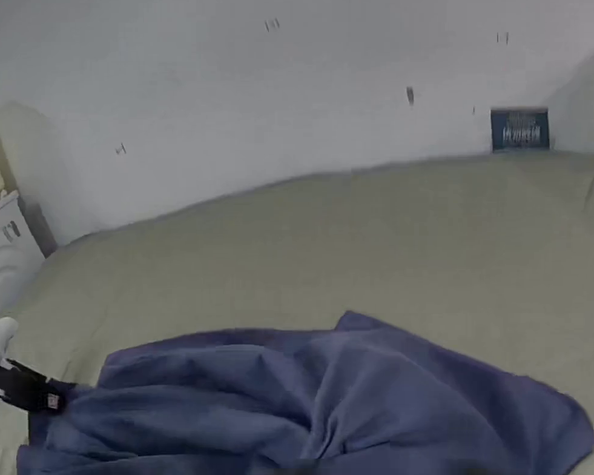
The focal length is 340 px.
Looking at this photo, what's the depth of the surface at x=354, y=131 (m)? 0.986 meters.
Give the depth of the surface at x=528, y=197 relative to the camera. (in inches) 20.8 inches.
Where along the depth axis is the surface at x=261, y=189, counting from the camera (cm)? 102.4 centimeters.
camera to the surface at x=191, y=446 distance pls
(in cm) 18.3 centimeters.
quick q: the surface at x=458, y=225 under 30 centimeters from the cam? No.
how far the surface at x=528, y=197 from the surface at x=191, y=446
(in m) 0.632 meters.
